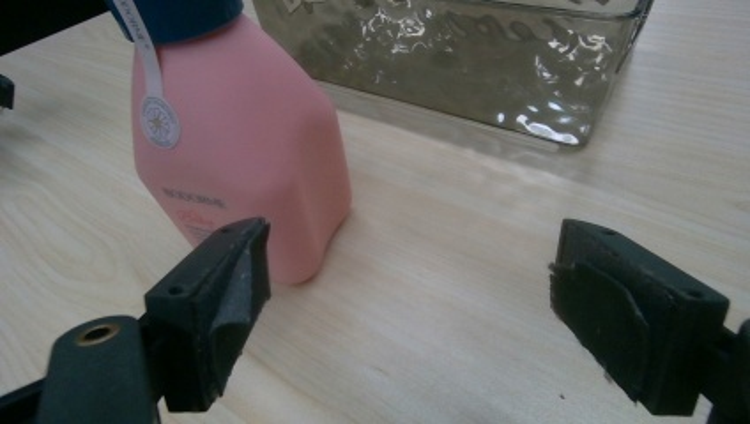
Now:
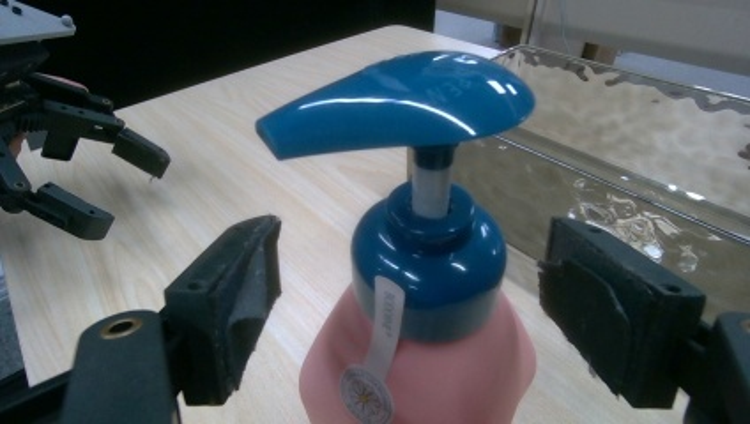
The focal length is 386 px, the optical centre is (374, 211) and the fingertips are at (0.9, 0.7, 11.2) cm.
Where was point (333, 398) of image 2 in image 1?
[144, 144]
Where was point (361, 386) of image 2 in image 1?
[152, 112]
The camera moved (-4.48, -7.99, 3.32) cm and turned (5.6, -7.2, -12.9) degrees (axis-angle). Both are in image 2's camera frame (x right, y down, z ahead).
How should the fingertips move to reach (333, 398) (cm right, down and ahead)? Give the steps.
Same point in image 1: (144, 144)
Lens distortion: small
Corrected for the turn = (144, 144) rotated by (-5.6, 7.2, 12.9) degrees = (223, 144)
Disparity in y = 144 - 398 = -254 px
Pixels from centre = 144 - 211 = -67 px
Depth = (focal length * move down - pixels from centre * move ahead) / disparity = (386 * (-7.99) - (-67) * 3.32) / (-254) = (-3084.14 - (-222.44)) / (-254) = -2861.7 / (-254) = 11.3 cm
Right of the camera = (x - centre x) * depth / focal length = (333 - 374) * 11.3 / 386 = -1.2 cm
Down from the camera = (y - centre y) * depth / focal length = (398 - 211) * 11.3 / 386 = 5.5 cm
Offset = (right, down, depth) - fingertips = (-1.2, 5.5, 11.3) - (0.9, 0.7, 11.2) = (-2.1, 4.8, 0.1) cm
Between the fingers? no
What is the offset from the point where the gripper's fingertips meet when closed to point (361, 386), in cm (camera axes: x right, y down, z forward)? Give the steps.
Same point in image 1: (152, 112)
Lens distortion: small
Corrected for the turn = (152, 112) rotated by (-5.6, 7.2, 12.9) degrees = (237, 118)
Disparity in y = 118 - 386 = -268 px
Pixels from centre = 118 - 211 = -93 px
Depth = (focal length * move down - pixels from centre * move ahead) / disparity = (386 * (-7.99) - (-93) * 3.32) / (-268) = (-3084.14 - (-308.76)) / (-268) = -2775.38 / (-268) = 10.4 cm
Right of the camera = (x - centre x) * depth / focal length = (361 - 374) * 10.4 / 386 = -0.4 cm
Down from the camera = (y - centre y) * depth / focal length = (386 - 211) * 10.4 / 386 = 4.7 cm
Offset = (right, down, depth) - fingertips = (-0.4, 4.7, 10.4) - (0.9, 0.7, 11.2) = (-1.3, 4.0, -0.8) cm
Between the fingers? no
